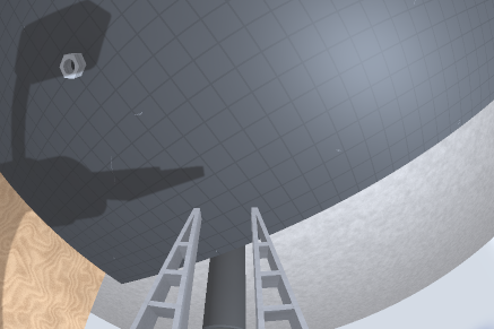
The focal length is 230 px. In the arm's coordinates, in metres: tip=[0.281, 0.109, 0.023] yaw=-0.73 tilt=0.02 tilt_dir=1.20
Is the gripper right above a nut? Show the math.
Nut: pixel (68, 66)
Spot straight below the gripper: (229, 164)
Error right in the image ≈ -0.128 m
Error up in the image ≈ 0.098 m
Image right, in the arm's axes = (cos(yaw), sin(yaw)) = (cos(-0.73), sin(-0.73)) = (0.745, -0.667)
Image up, in the arm's axes = (-sin(yaw), cos(yaw)) = (0.667, 0.745)
Move = error right × image right + error up × image up = -0.128 × (0.745, -0.667) + 0.098 × (0.667, 0.745) = (-0.030, 0.158) m
Target = tip + move = (0.281, 0.109) + (-0.030, 0.158) = (0.251, 0.267) m
Distance to move = √((-0.030)² + 0.158²) = 0.161 m
Lined up (within 0.02 m)? 0.161 ≥ 0.02, so no
